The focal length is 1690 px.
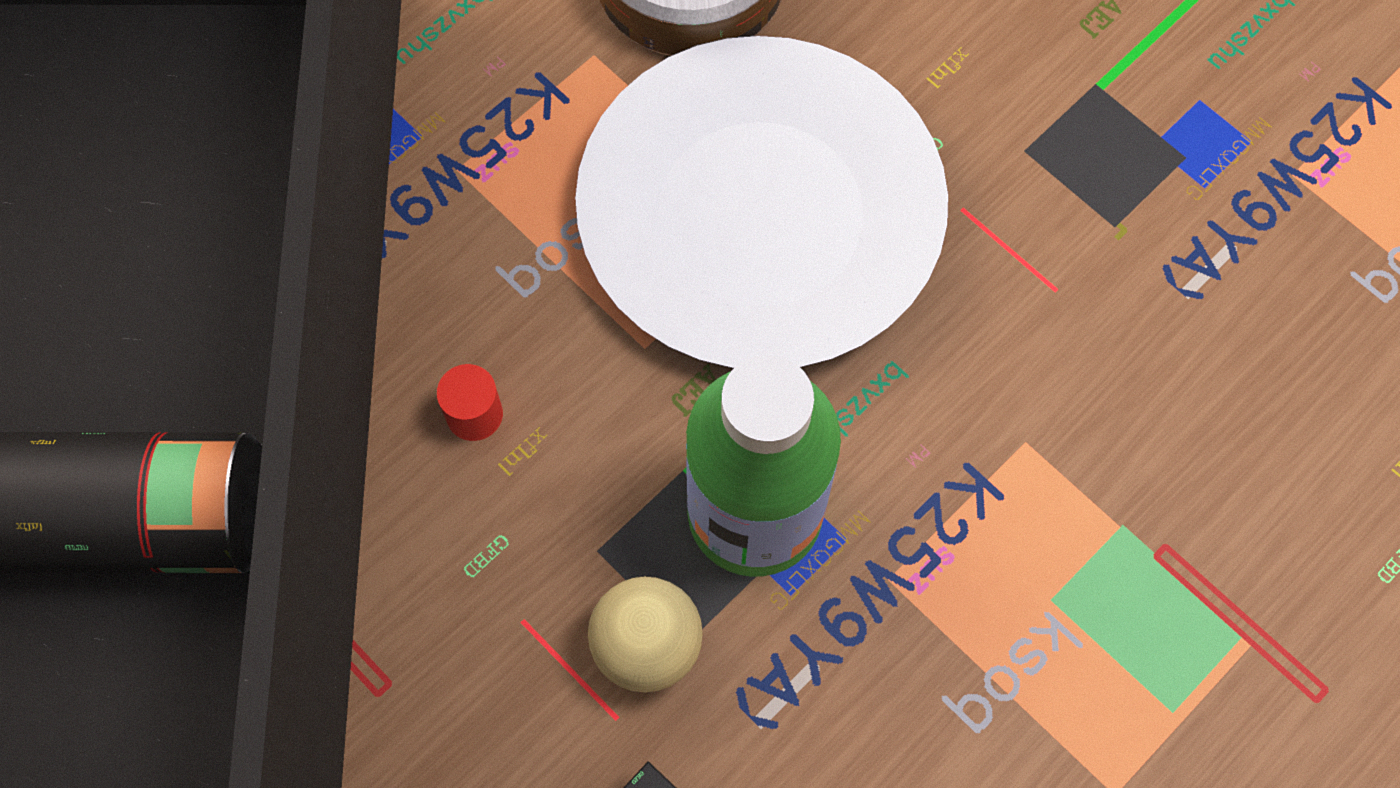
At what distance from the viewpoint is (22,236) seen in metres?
0.710

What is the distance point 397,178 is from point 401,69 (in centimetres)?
5.4

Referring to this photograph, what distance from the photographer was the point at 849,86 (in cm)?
72.2

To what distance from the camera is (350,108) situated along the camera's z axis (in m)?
0.645

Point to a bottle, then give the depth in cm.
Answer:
(760,466), 56.5 cm

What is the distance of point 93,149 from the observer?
2.376ft

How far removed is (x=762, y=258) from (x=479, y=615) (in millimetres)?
188

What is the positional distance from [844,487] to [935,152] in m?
0.148

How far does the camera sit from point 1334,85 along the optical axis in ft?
2.426

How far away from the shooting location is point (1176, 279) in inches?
27.82

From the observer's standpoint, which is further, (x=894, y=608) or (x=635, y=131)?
(x=635, y=131)

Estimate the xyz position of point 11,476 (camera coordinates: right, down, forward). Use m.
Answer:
(-0.251, 0.030, 0.617)

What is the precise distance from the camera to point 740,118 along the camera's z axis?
0.728 m

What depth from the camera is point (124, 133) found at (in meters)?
0.727

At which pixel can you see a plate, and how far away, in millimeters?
(761, 201), 715 millimeters

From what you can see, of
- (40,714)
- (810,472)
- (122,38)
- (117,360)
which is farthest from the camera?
(122,38)

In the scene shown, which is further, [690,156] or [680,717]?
[690,156]

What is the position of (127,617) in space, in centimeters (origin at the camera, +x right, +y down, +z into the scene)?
(-22.1, 8.6, 65.2)

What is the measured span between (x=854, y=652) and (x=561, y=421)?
0.149m
